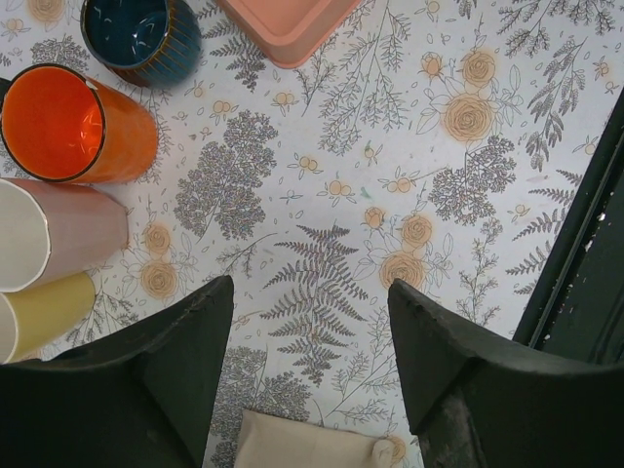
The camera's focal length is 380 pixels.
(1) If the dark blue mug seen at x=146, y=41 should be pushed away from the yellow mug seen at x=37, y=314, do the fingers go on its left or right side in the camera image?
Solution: Left.
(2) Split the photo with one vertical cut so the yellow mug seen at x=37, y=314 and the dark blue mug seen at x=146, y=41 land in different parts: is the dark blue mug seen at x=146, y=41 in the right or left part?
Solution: Right.
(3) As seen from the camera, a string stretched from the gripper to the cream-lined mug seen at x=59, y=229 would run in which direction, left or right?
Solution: Left.
